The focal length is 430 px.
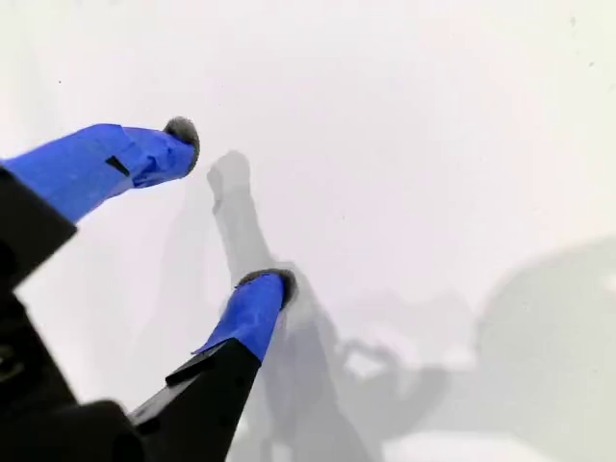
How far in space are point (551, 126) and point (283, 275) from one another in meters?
0.09

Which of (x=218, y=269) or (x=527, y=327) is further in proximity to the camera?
(x=218, y=269)

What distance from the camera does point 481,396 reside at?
0.12 metres

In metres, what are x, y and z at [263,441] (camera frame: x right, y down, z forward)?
(-0.018, 0.081, 0.167)

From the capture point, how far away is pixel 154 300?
186 millimetres

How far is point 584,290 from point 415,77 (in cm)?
7.1

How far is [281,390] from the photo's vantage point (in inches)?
6.29

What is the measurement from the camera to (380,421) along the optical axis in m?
0.14

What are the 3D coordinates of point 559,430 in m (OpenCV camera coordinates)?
(0.067, 0.054, 0.117)

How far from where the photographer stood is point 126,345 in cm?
19.8

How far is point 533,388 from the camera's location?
0.389 feet

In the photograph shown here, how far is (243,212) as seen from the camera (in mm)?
156

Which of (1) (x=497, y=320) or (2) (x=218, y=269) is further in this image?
(2) (x=218, y=269)

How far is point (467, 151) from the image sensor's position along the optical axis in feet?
0.39

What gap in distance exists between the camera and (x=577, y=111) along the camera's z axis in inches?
4.08

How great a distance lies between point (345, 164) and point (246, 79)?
4.7 cm

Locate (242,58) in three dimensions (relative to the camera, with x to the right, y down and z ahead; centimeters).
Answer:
(-2.4, -5.9, 14.9)

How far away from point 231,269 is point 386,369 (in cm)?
6.6

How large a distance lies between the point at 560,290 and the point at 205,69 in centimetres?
13.4

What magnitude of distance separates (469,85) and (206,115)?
0.300 ft
